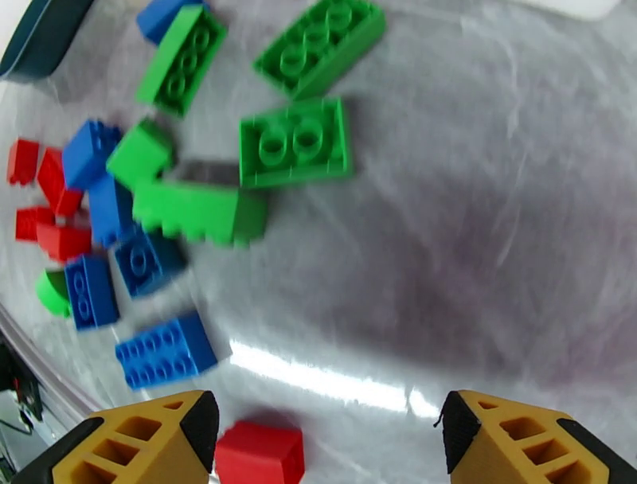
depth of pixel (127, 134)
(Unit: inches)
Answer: Around 7.5 in.
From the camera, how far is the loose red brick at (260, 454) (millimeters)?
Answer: Around 132 mm.
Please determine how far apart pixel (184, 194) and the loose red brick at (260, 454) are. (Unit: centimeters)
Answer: Around 12.6 cm.
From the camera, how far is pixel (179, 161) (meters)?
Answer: Around 0.178 m.
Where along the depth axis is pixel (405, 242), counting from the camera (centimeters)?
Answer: Around 14.7 cm.
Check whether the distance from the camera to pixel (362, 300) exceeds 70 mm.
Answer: Yes.
